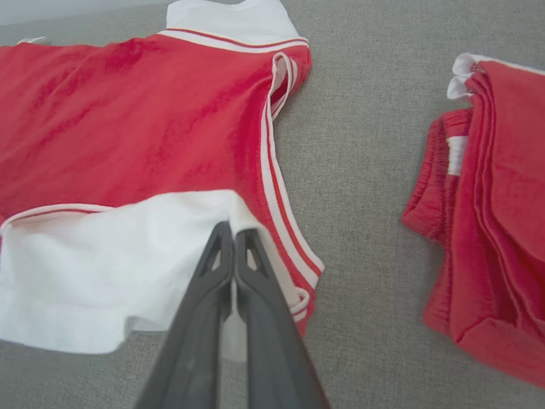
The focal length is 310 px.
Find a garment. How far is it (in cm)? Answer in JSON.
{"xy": [528, 200], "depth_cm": 13.2}
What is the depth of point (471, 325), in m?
0.127
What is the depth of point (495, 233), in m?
0.127
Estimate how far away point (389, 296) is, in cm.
16.7
